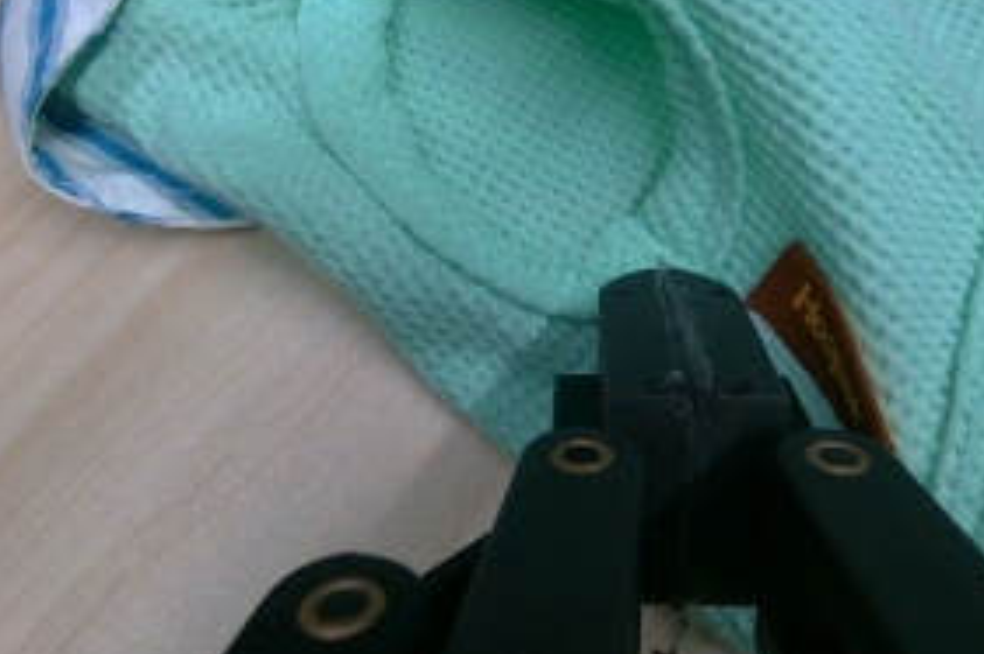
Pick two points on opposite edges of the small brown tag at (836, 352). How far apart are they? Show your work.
Actual span: about 2.2 cm
Edge pixels: (771, 268), (884, 415)
Span in the image = sqrt((884 - 771)^2 + (415 - 268)^2) = 185 px
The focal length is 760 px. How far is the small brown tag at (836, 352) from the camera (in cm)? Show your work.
Depth = focal length * actual span / span in the image = 760 * 2.2 / 185 = 9.0 cm
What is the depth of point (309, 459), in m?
0.109
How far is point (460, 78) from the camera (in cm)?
11.1
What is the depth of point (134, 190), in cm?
12.1
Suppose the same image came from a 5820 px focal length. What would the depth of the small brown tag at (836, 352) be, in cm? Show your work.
Depth = focal length * actual span / span in the image = 5820 * 2.2 / 185 = 69.2 cm
